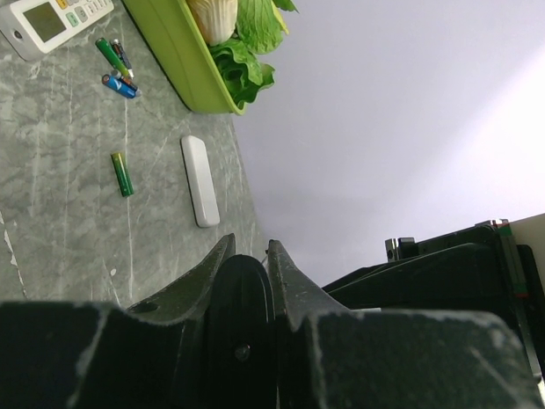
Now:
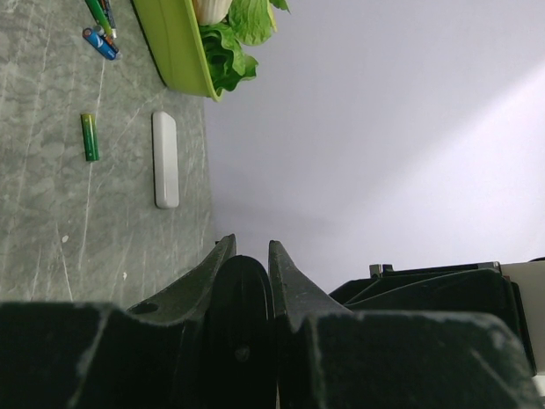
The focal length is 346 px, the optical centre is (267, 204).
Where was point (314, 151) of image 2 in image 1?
[349, 144]
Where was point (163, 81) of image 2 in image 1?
[186, 106]
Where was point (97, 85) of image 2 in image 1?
[122, 125]
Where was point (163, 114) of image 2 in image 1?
[190, 138]
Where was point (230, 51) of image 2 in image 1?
[244, 64]
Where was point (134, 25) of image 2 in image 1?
[150, 61]
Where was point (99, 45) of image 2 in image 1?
[118, 87]
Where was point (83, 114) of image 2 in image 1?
[112, 154]
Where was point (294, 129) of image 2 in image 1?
[325, 126]
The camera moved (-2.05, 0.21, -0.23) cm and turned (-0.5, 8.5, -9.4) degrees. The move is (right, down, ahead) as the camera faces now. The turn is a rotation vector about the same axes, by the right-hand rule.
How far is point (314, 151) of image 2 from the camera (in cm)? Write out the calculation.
In image 1: (349, 144)
Lens distortion: small
With the camera's turn undone = (349, 144) rotated by (0.5, -8.5, 9.4) degrees = (305, 152)
Parallax in x = 305 - 314 = -9 px, too small to triangulate
Depth by eye ≈ 79.6 cm
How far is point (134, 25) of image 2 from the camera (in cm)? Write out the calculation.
In image 1: (150, 61)
Lens distortion: small
With the camera's turn undone = (150, 61) rotated by (0.5, -8.5, 9.4) degrees = (117, 26)
Parallax in x = 117 - 134 = -17 px
Pixels from centre = 117 - 267 = -150 px
Depth = (focal length · move right - pixels from centre · move ahead) / parallax = (346 · (-2.05) - (-150) · (-0.23)) / (-17) = (-709.3 - 34.5) / (-17) = -743.8 / (-17) = 43.8 cm
